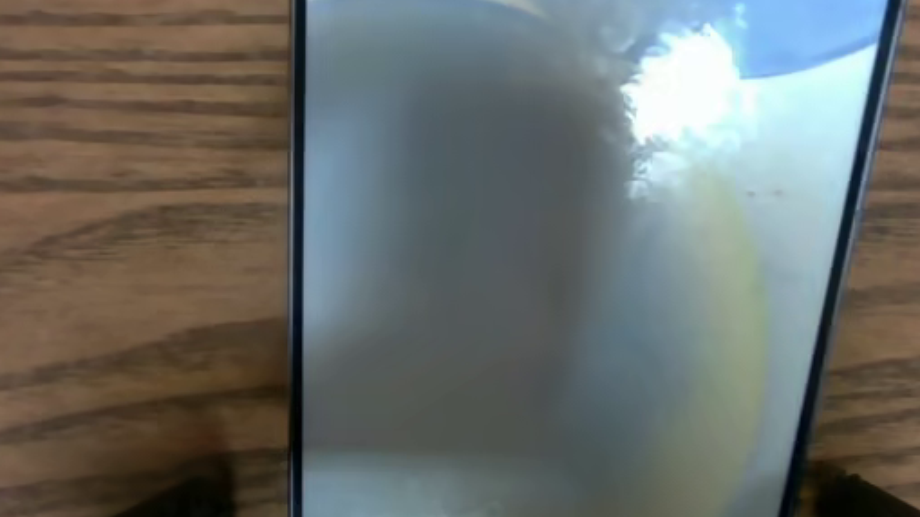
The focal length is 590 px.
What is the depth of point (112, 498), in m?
0.096
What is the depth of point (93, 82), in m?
0.081
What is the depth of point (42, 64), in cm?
8.1
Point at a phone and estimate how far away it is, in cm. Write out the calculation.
Location: (582, 141)
Edge pixels: (291, 303), (835, 303)
Size in the image = 835 - 291 = 544 px
Real size: about 8.2 cm
Distance = focal length * real size / size in the image = 590 * 8.2 / 544 = 8.9 cm
